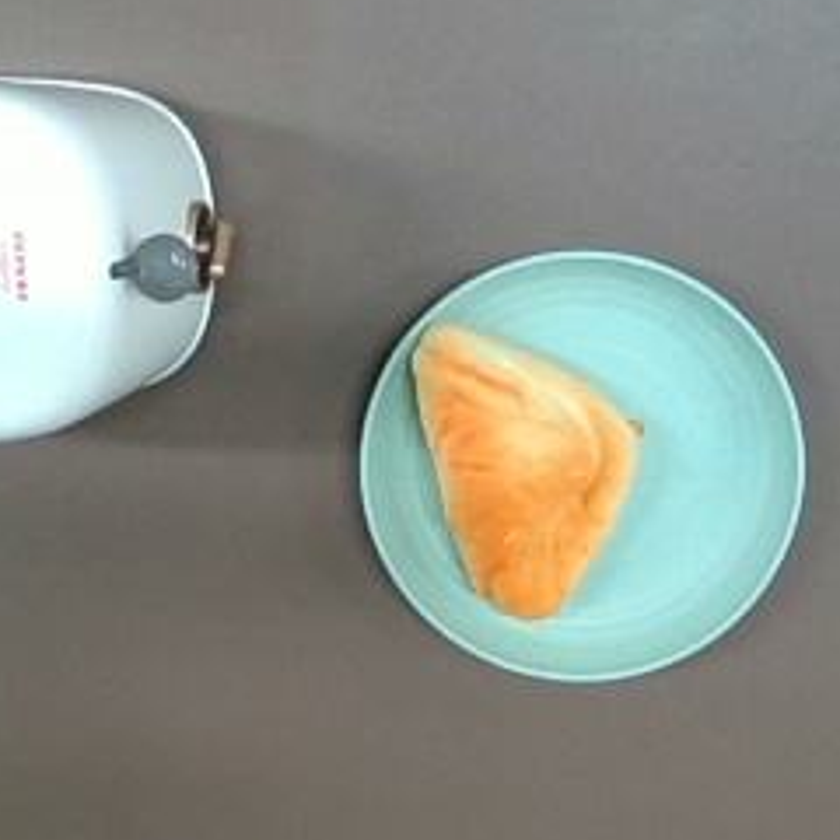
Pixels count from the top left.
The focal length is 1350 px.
check: width of the pale green plate < 4.5 inches? Answer: No
What's the distance to the toaster from the camera position in inches? A rough figure will do. Answer: 18 inches
Tell me how far into the scene the pale green plate sits, measured from the camera. I need it in inches. A rough figure will do. Answer: 25 inches
